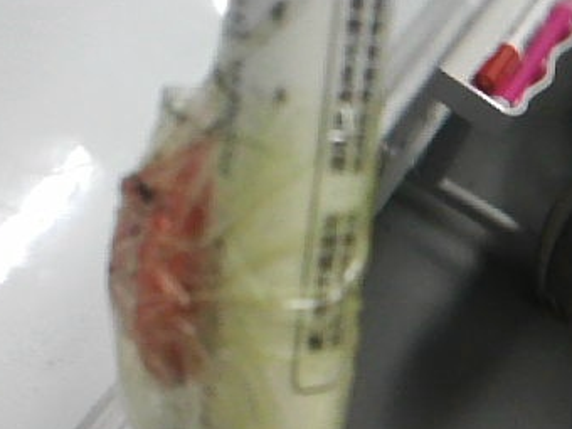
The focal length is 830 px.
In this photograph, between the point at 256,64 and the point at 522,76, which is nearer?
the point at 256,64

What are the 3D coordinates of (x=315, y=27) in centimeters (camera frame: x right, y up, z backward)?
(0.2, 1.5, -7.0)

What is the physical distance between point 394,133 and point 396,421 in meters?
0.84

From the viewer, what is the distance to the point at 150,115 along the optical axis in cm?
26.4

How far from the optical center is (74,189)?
0.25 metres

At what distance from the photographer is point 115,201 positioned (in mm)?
256

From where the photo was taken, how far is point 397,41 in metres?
0.33

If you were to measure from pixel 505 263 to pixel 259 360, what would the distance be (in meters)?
1.18

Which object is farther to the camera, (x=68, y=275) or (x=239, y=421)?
(x=68, y=275)

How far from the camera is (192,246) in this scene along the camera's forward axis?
8.2 cm

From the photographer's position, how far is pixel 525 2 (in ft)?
1.82

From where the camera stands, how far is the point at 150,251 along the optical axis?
0.09 metres

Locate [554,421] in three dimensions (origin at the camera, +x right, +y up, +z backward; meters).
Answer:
(0.362, -0.281, -1.135)

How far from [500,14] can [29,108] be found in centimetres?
38.4

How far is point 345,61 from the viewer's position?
0.07 metres

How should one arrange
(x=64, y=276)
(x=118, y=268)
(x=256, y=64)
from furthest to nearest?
(x=64, y=276)
(x=118, y=268)
(x=256, y=64)

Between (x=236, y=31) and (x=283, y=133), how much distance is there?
0.033ft

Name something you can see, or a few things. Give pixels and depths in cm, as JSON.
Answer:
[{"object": "white marker", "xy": [288, 222], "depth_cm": 7.4}]
